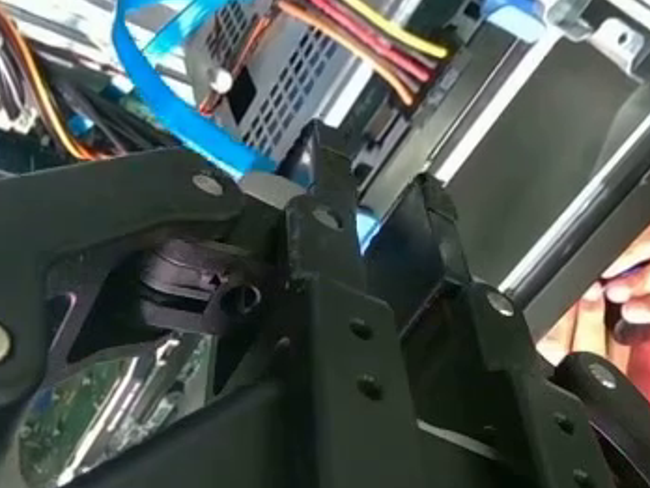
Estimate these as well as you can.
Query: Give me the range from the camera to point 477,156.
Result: approximately 10.5 in
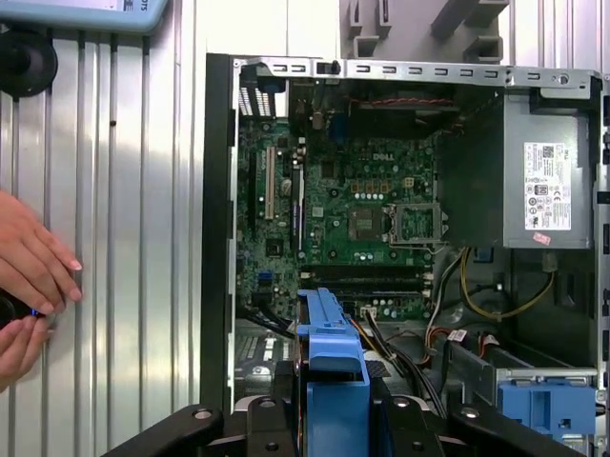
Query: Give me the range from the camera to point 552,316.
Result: approximately 15.4 in
